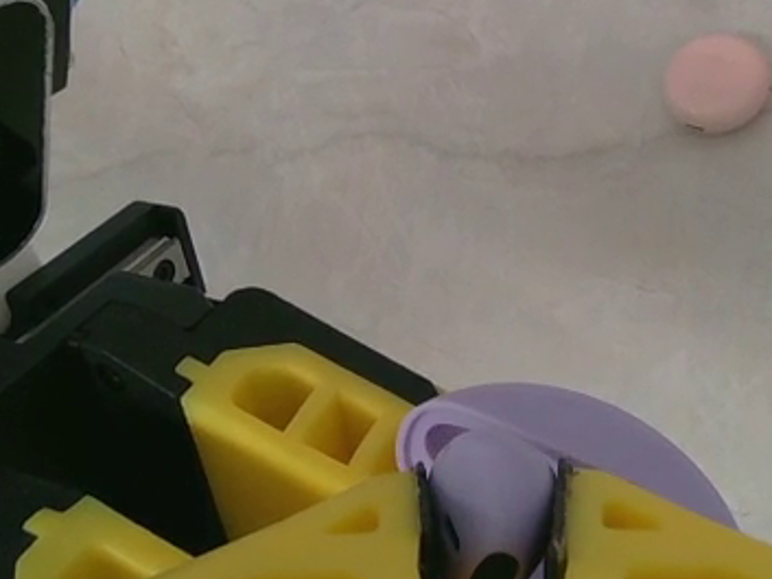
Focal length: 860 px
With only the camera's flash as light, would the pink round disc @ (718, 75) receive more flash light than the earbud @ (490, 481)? no
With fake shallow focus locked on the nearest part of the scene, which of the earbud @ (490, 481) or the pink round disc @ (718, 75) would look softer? the pink round disc
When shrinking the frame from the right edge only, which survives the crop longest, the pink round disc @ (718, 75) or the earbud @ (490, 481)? the earbud
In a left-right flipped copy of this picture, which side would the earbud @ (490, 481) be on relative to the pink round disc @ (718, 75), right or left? right
